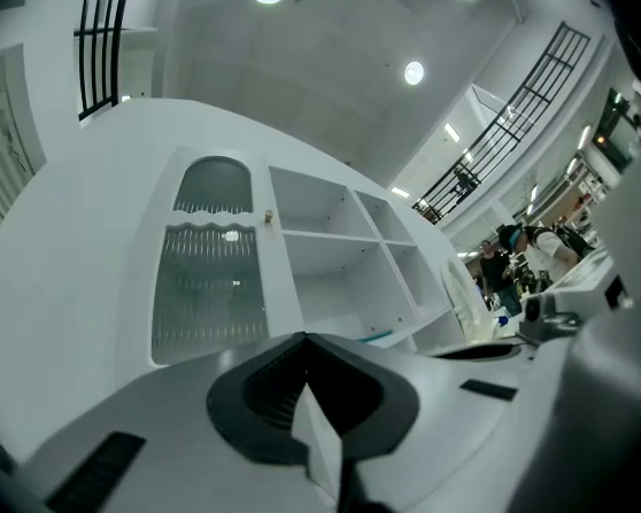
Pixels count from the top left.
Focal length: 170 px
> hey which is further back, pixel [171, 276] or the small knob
the small knob
